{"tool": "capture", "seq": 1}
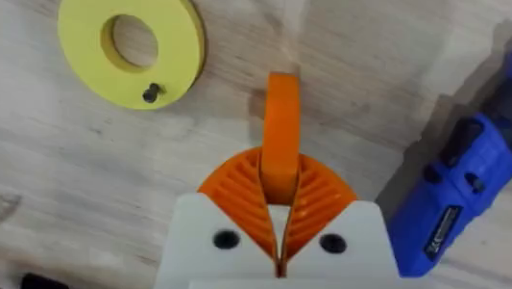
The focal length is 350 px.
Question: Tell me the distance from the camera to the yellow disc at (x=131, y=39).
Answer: The z-distance from the camera to the yellow disc at (x=131, y=39) is 23.6 centimeters.

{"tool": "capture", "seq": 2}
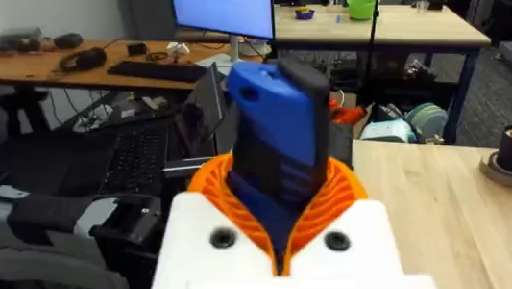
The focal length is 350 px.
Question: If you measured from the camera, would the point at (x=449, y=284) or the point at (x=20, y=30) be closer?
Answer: Of the point at (x=449, y=284) and the point at (x=20, y=30), the camera is closer to the point at (x=449, y=284).

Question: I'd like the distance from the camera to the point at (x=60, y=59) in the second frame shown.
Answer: The distance between the lens and the point at (x=60, y=59) in the second frame shown is 182.3 centimeters.

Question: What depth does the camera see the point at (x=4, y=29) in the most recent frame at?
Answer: The point at (x=4, y=29) in the most recent frame sits 217.6 centimeters from the camera.

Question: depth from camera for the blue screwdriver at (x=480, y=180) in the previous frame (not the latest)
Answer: The distance from the camera to the blue screwdriver at (x=480, y=180) in the previous frame (not the latest) is 22.3 centimeters.

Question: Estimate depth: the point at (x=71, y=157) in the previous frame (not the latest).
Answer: The point at (x=71, y=157) in the previous frame (not the latest) lies at roughly 29.2 centimeters from the camera.

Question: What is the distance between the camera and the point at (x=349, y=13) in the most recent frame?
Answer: The range from the camera to the point at (x=349, y=13) in the most recent frame is 241.8 centimeters.

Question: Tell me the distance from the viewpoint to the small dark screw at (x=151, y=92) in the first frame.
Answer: The small dark screw at (x=151, y=92) in the first frame has a depth from the camera of 22.5 centimeters.

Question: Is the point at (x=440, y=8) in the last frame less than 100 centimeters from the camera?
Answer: no

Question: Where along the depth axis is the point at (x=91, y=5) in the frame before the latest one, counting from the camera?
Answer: The point at (x=91, y=5) in the frame before the latest one appears at a camera distance of 21.5 centimeters.

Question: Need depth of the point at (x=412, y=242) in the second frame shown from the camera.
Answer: In camera coordinates, the point at (x=412, y=242) in the second frame shown has a depth of 60.3 centimeters.

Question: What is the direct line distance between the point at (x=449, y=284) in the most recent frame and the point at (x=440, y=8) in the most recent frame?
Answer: The straight-line distance between the point at (x=449, y=284) in the most recent frame and the point at (x=440, y=8) in the most recent frame is 261.3 centimeters.

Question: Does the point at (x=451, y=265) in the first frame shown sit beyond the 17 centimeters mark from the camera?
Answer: yes

